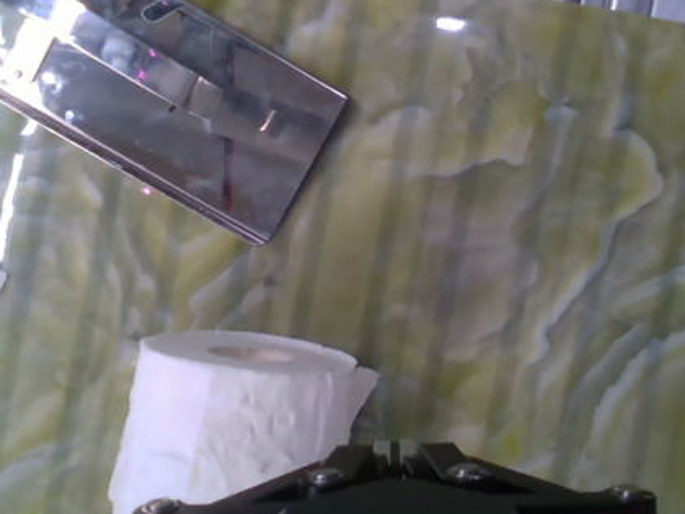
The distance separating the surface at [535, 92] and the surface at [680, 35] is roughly 8.7 cm.
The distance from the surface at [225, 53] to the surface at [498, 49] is 15.4 cm.
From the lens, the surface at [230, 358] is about 35.2 cm away.
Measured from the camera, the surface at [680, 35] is 39.9 cm away.
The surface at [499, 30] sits 41.2 cm from the camera.
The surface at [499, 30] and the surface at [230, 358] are 23.3 cm apart.
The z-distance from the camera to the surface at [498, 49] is 41.2 cm.
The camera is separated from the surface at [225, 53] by 42.5 cm.
